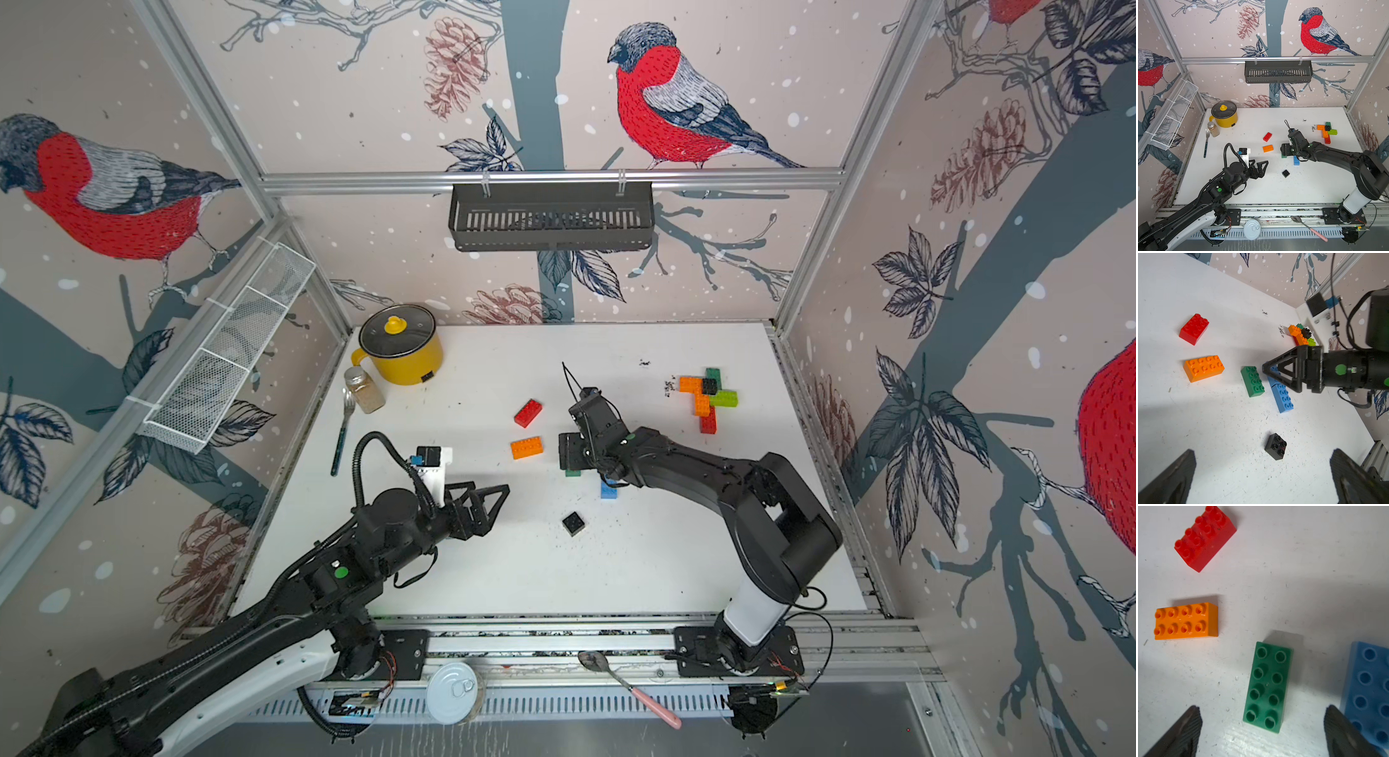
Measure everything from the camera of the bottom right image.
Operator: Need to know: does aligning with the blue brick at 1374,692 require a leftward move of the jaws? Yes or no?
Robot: no
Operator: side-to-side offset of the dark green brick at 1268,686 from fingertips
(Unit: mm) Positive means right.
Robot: 4
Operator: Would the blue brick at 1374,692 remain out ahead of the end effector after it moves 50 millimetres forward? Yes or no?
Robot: no
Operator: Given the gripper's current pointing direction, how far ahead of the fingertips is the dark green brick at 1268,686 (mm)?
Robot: 42
